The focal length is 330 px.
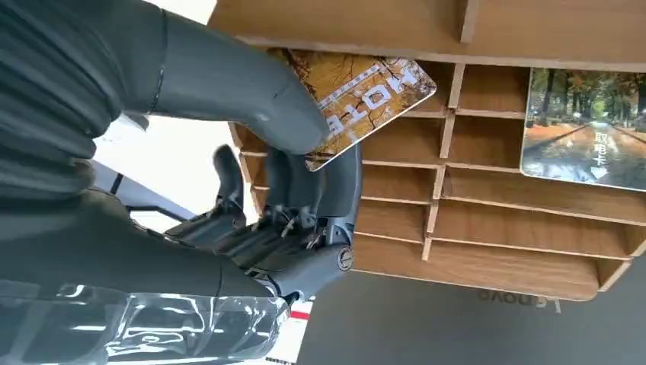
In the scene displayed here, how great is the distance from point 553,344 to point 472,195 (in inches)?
6.99

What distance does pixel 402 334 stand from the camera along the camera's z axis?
0.275m

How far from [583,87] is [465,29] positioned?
5.1 centimetres

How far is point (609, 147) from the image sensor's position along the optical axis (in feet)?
0.383

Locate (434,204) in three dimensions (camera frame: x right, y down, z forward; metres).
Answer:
(0.055, 0.010, 0.164)

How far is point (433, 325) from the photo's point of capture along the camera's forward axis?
272mm

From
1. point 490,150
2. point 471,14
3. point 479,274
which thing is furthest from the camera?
point 479,274

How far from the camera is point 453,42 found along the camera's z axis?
113 millimetres

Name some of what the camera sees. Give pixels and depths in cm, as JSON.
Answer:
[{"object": "orange autumn-print card", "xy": [373, 91], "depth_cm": 12.2}]

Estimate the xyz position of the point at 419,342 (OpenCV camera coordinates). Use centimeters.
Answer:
(7.9, 13.0, 26.9)

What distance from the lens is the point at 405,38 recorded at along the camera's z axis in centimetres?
11.6

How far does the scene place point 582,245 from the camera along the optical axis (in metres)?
0.165

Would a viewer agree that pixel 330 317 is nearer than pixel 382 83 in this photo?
No

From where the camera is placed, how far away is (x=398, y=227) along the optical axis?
7.64 inches

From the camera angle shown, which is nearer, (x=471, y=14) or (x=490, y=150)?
(x=471, y=14)

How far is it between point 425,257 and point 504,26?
13.2 cm

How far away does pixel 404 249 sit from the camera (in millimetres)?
209

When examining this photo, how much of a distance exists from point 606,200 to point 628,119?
4.7 centimetres
